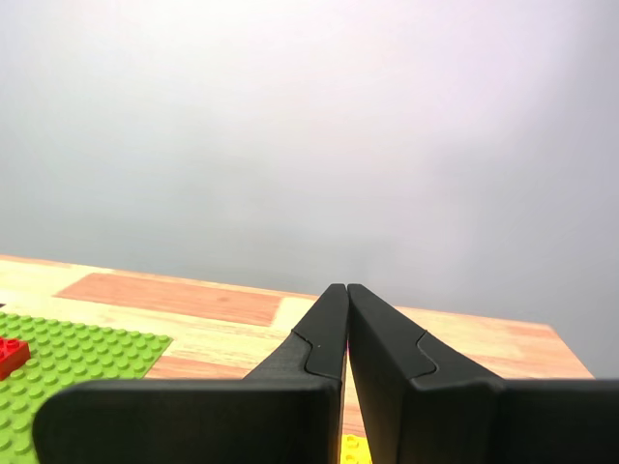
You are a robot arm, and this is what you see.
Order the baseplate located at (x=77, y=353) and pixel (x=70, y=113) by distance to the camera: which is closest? the baseplate located at (x=77, y=353)
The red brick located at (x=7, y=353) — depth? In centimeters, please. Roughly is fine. around 35 centimeters
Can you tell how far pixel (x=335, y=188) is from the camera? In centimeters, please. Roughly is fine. around 101 centimeters
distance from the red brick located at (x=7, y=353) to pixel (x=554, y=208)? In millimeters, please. around 1093 millimeters
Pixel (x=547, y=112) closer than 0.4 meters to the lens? no
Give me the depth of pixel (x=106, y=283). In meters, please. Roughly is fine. around 0.52 meters
